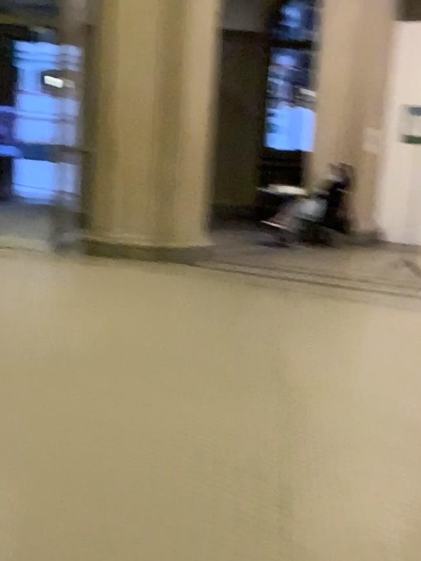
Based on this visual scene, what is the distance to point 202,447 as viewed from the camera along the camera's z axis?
464 cm

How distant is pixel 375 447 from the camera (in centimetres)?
476

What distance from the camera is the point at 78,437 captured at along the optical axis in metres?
4.67

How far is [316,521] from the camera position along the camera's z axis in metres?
3.80

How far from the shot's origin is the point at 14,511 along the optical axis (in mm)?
3722
